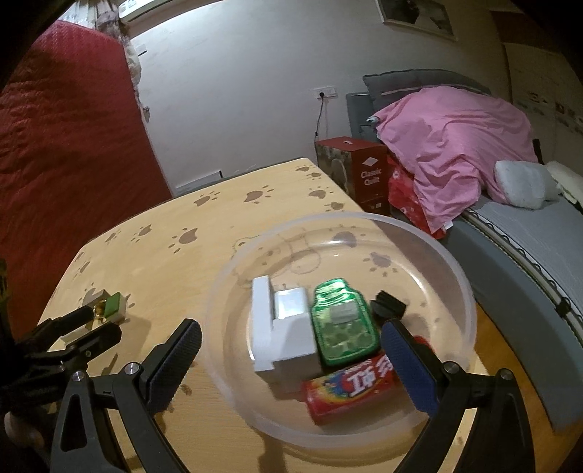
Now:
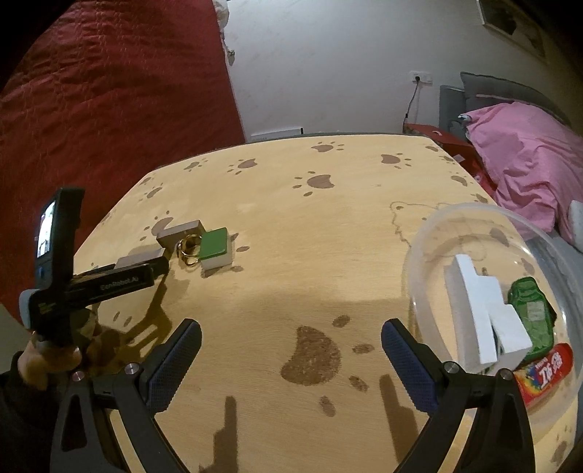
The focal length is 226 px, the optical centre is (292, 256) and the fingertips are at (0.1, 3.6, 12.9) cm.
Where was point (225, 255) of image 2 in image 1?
[117, 312]
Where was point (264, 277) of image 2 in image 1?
[140, 324]
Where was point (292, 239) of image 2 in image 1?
[158, 293]
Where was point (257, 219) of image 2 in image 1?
[141, 280]
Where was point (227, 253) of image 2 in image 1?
[119, 311]
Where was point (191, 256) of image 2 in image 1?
[103, 316]
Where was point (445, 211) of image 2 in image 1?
[259, 240]
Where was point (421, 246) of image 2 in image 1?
[229, 278]
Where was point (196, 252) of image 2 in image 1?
[105, 313]
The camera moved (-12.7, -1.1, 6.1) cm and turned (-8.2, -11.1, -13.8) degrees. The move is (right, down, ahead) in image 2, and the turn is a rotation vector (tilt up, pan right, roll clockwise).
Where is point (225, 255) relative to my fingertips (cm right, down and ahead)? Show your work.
Same point in image 1: (117, 312)
Lens distortion: too large to triangulate
Depth ≈ 21.0 cm
Right of the camera ≈ -6.5 cm
Down from the camera ≈ -0.1 cm
Offset = (right, down, depth) - fingertips = (-6.5, -0.1, 21.0) - (0.1, 3.6, 12.9) = (-6.6, -3.7, 8.1) cm
Between the fingers? no
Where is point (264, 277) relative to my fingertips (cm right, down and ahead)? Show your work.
Same point in image 1: (140, 324)
Lens distortion: too large to triangulate
Depth ≈ 20.2 cm
Right of the camera = (x - centre x) · depth / focal length = (264 - 292) · 20.2 / 226 = -2.5 cm
Down from the camera = (y - centre y) · depth / focal length = (277 - 256) · 20.2 / 226 = 1.9 cm
Offset = (right, down, depth) - fingertips = (-2.5, 1.9, 20.2) - (0.1, 3.6, 12.9) = (-2.6, -1.7, 7.3) cm
Between the fingers? no
